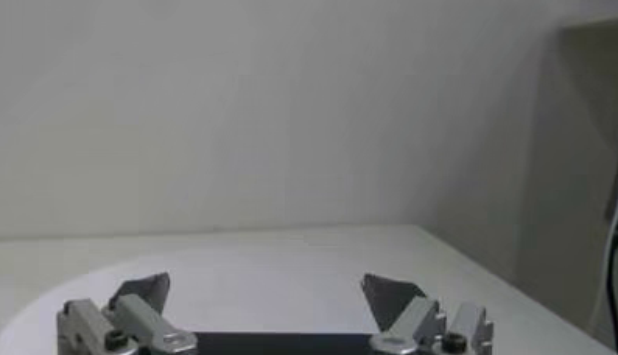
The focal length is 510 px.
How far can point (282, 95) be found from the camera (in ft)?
2.265

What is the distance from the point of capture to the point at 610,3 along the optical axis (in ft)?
2.515

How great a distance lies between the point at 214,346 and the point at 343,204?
589 mm

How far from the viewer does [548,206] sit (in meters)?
0.811

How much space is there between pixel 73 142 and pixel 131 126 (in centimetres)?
7.9

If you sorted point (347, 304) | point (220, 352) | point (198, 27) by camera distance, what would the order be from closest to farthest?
point (220, 352) → point (347, 304) → point (198, 27)

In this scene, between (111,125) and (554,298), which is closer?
(111,125)

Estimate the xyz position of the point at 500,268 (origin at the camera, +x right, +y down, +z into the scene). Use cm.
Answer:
(28.5, 13.7, 81.6)

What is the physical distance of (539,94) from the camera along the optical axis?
0.772 m

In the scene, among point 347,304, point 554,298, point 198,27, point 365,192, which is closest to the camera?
point 347,304

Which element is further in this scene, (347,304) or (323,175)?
(323,175)

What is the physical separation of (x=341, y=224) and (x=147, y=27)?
1.251 ft

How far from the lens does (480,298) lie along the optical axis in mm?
505

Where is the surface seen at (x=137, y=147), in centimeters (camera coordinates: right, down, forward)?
(-23.0, -4.1, 66.1)

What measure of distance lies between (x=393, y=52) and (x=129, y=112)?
366 mm

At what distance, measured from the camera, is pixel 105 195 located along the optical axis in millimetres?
664

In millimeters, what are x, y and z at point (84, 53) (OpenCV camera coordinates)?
(-289, -160, 623)

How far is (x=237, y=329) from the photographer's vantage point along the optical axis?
1.389 ft

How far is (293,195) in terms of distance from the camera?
28.43 inches

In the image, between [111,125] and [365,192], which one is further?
[365,192]

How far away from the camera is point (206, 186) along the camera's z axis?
0.692 m

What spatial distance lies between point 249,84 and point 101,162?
0.736 ft

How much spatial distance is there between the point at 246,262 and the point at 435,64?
0.385 metres
